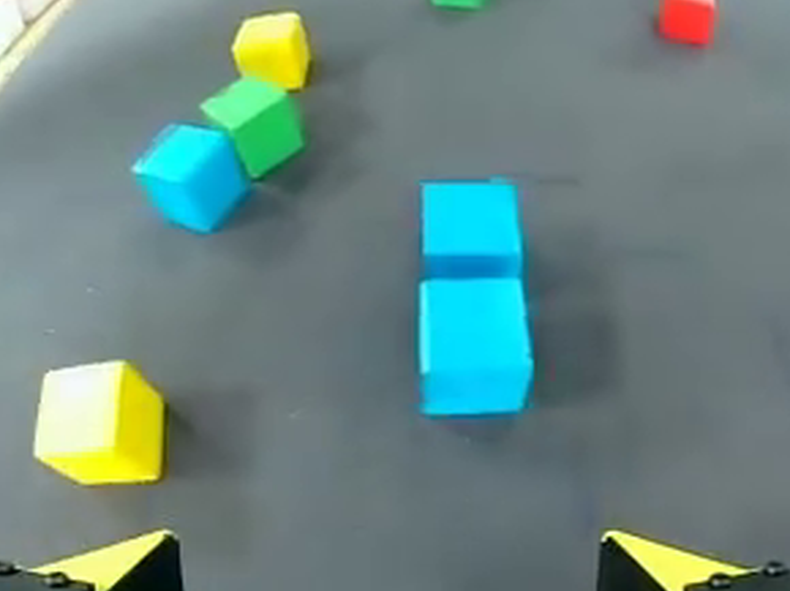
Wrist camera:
Q1. Do you know how wide the blue cube at (475, 333) is?
A. 2.9 cm B. 5.0 cm C. 8.6 cm
A1. A

Q2. Quick one: the yellow cube at (99, 420) or the green cube at (257, 113), which is farther out from the camera?
A. the green cube B. the yellow cube
A2. A

Q3. Work out how far the green cube at (257, 113) is from the yellow cube at (99, 420).
A. 6.7 cm B. 13.7 cm
A3. B

